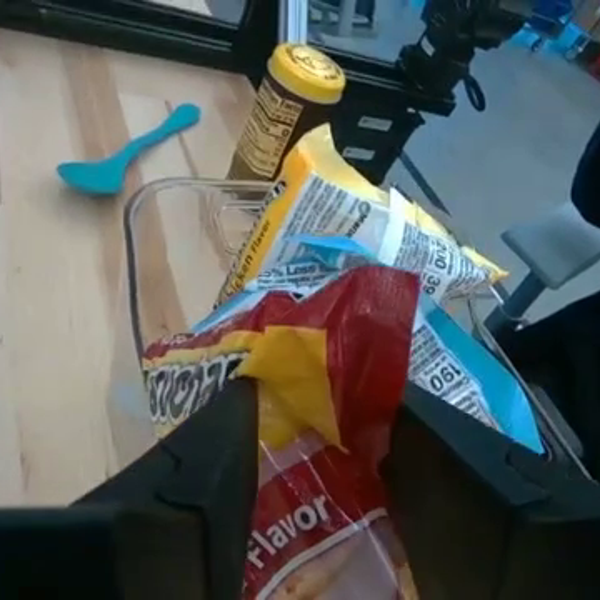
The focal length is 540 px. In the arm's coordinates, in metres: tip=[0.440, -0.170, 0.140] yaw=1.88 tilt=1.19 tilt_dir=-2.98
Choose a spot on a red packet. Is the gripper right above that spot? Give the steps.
Red packet: pixel (322, 357)
Spot straight below the gripper: (324, 399)
Error right in the picture ~ -0.008 m
Error up in the picture ~ -0.005 m, ignoring height (the point only appears above the landing spot because of the viewpoint)
Picture right, in the arm's axes = (cos(yaw), sin(yaw)) = (cos(1.88), sin(1.88)) = (-0.304, 0.953)
Picture up, in the arm's axes = (-sin(yaw), cos(yaw)) = (-0.953, -0.304)
Move = error right * picture right + error up * picture up = -0.008 * (-0.304, 0.953) + (-0.005) * (-0.953, -0.304) = (0.007, -0.006) m
Target = tip + move = (0.440, -0.170) + (0.007, -0.006) = (0.447, -0.176) m
Length of the move = sqrt(0.007**2 + (-0.006)**2) = 0.009 m
Lined up (within 0.02 m)? 0.009 < 0.02, so yes
